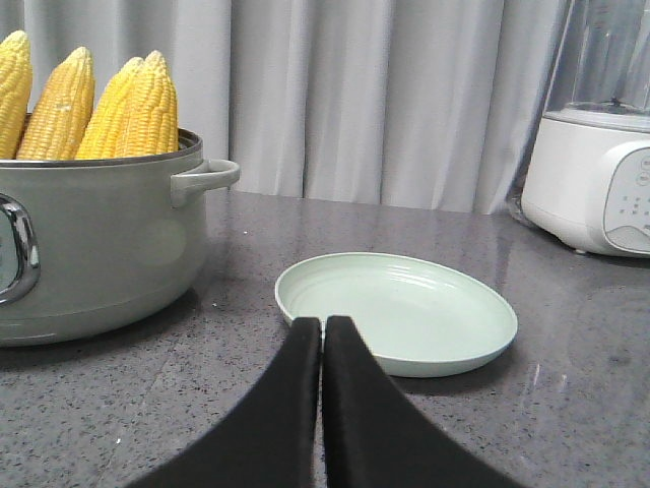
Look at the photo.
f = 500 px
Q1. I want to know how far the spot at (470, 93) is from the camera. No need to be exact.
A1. It's about 77 centimeters away.

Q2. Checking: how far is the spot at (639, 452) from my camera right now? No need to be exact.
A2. Estimated at 31 centimeters.

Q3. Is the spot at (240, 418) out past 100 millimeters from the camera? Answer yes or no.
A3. no

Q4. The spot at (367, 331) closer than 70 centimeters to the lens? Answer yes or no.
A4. yes

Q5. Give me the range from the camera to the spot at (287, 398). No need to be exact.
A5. Roughly 8 centimeters from the viewpoint.

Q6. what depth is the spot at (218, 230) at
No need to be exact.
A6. Maybe 64 centimeters.

